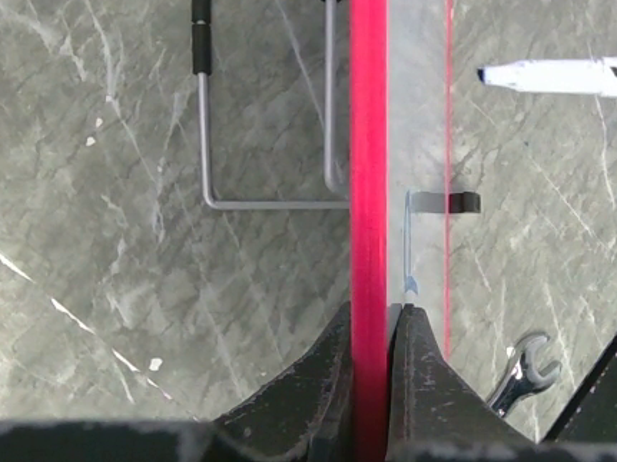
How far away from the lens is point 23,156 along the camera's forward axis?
327 millimetres

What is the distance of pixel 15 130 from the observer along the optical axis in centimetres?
32.6

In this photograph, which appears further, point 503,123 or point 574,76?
point 503,123

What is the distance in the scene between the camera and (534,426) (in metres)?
0.44

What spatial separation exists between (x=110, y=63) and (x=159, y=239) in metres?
0.09

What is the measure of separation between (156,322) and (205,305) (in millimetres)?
27

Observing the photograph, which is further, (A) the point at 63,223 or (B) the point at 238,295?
(B) the point at 238,295

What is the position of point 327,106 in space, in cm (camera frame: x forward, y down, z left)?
(38.0, -7.5, -1.3)

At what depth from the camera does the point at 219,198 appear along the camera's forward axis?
360mm

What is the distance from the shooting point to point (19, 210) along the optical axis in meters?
0.33

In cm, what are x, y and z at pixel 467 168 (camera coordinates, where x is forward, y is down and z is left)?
(41.8, -4.4, -11.0)

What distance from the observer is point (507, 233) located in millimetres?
431

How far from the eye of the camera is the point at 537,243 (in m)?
0.44

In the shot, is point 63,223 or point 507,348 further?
point 507,348

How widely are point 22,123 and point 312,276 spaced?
17.0 cm

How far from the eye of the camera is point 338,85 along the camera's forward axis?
38.4cm

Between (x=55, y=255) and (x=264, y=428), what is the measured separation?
0.921 ft
